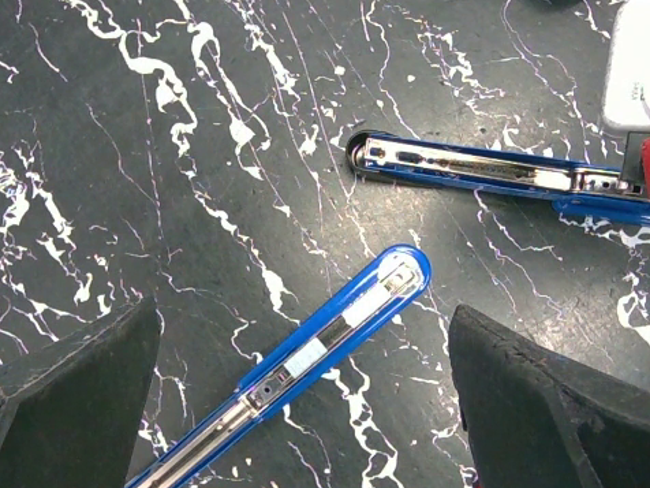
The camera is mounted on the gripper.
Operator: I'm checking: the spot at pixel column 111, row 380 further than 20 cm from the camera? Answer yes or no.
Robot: No.
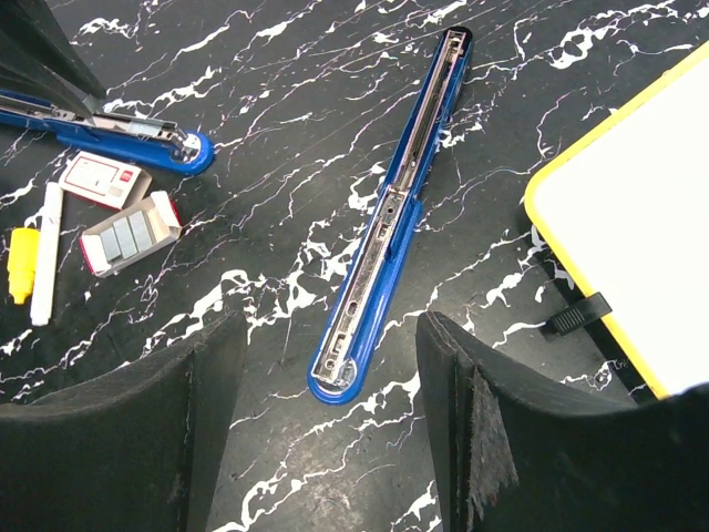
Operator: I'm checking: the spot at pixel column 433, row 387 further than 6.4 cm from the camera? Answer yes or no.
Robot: Yes.
